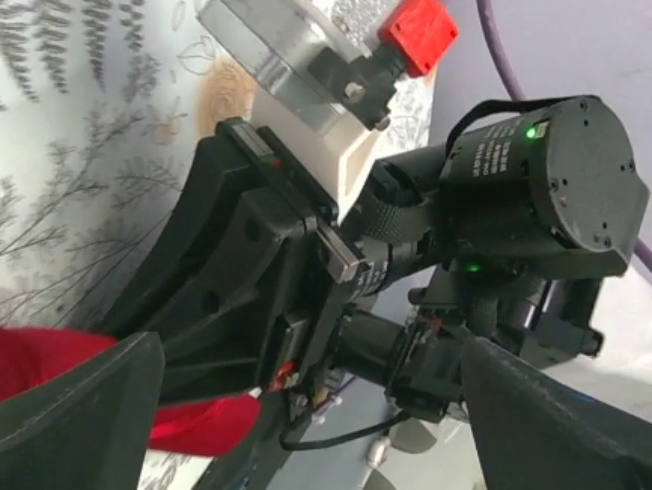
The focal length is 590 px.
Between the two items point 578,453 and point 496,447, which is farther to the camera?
point 496,447

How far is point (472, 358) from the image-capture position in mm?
138

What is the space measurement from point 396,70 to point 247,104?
6.13 inches

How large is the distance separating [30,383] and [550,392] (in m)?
0.155

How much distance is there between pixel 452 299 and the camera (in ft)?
0.965

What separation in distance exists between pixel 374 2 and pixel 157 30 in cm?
23.3

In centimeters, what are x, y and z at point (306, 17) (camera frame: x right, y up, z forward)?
(-0.5, 6.1, 16.3)

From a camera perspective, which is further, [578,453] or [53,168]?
[53,168]

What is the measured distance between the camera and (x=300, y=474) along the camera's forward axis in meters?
0.617

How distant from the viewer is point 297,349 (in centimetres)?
24.0

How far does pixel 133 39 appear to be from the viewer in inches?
9.03

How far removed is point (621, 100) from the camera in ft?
1.974

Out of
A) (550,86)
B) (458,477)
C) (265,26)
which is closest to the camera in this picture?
(265,26)

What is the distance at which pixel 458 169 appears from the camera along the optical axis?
23.7 cm

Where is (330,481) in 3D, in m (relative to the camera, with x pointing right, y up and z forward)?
(0.006, -0.309, 0.756)

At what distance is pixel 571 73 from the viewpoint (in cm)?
60.9

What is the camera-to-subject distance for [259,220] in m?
0.190

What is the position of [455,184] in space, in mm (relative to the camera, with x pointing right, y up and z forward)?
(52, 24, 238)

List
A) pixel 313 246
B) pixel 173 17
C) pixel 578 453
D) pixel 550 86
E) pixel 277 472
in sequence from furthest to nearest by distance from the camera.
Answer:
pixel 550 86
pixel 277 472
pixel 173 17
pixel 313 246
pixel 578 453

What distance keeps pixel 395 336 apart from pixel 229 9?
14.88 inches

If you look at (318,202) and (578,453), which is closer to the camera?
(578,453)

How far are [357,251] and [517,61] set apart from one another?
0.502m
